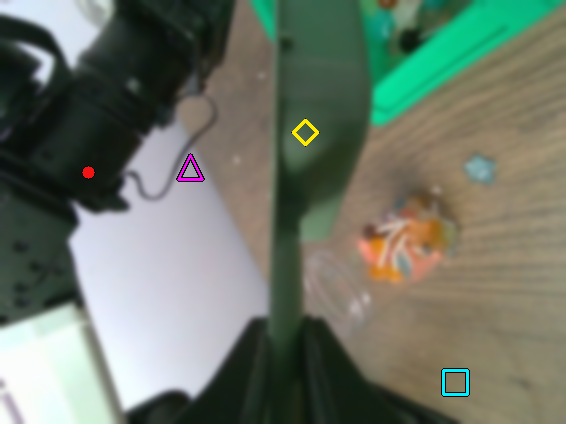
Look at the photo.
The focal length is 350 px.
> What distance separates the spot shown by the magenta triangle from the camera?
Estimated at 799 mm.
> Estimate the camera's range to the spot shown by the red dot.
Estimated at 205 mm.
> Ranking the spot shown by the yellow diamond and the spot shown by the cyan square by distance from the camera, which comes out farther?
It's the spot shown by the cyan square.
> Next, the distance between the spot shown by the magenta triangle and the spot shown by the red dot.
Somewhere around 607 mm.
